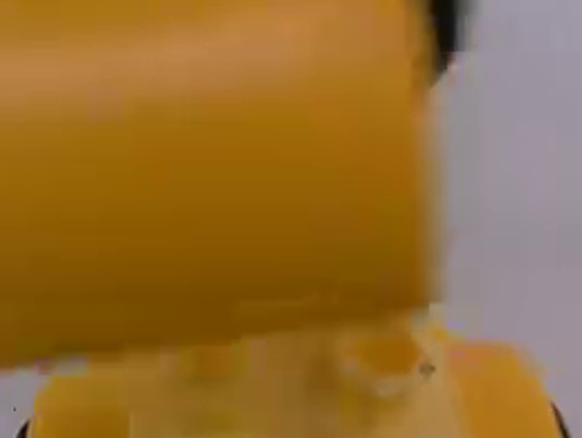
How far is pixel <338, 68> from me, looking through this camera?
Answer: 0.049 metres.
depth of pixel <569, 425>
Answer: 0.130 metres.
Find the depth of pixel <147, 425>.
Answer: 0.075 metres.
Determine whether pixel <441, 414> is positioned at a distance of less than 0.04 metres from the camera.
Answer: Nope.
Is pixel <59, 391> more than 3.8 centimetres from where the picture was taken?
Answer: Yep.
